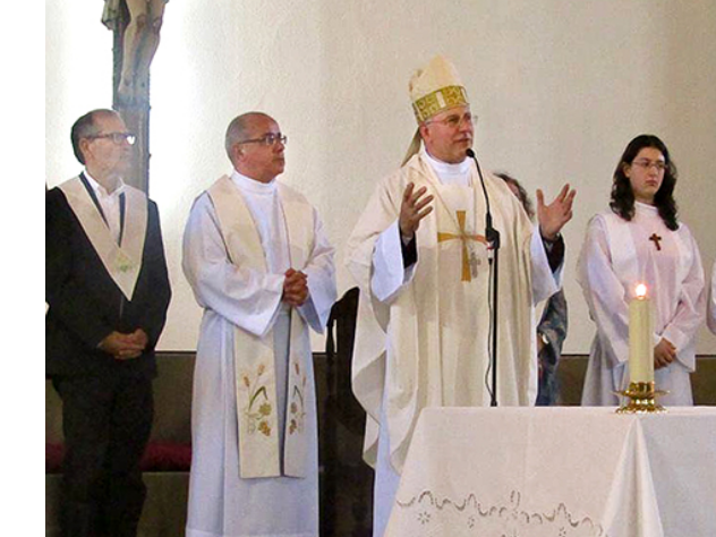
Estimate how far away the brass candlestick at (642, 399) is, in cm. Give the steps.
Opposite edges: (618, 394), (663, 392)
True size ≈ 9.7 cm
Size in pixels = √((663 − 618)² + (394 − 392)²) = 45 px
Focal length ≈ 1480 px
Depth = focal length × true size ÷ size in pixels = 1480 × 9.7 ÷ 45 = 319.0 cm
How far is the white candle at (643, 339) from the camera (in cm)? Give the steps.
Opposite edges: (642, 283), (642, 383)
True size ≈ 22.0 cm
Size in pixels = 383 − 283 = 100 px
Depth = focal length × true size ÷ size in pixels = 1480 × 22.0 ÷ 100 = 325.6 cm
